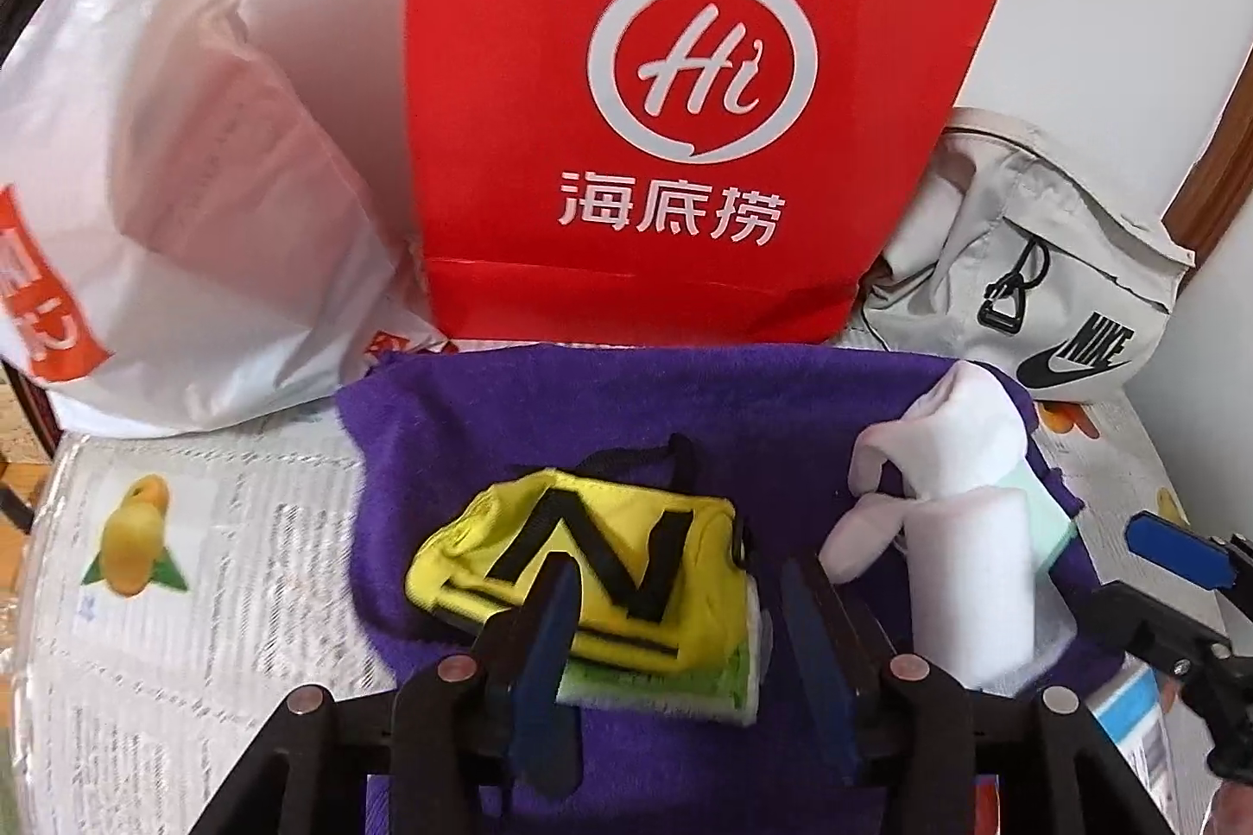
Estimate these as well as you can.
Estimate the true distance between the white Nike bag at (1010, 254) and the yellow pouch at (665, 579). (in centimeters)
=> 27.2
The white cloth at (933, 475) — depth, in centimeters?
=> 19.8
